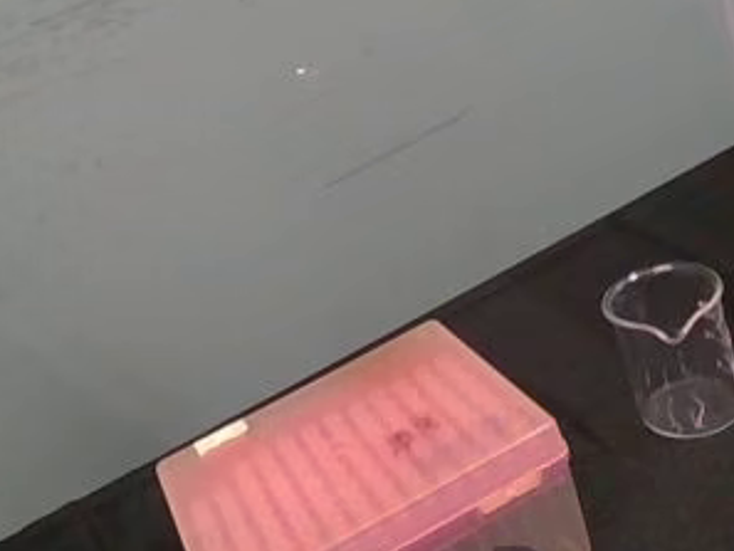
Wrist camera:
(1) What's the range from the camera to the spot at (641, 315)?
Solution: 34.4 centimetres
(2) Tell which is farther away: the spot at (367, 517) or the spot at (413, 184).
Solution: the spot at (413, 184)
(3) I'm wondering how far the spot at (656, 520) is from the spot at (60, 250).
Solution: 44.0 centimetres
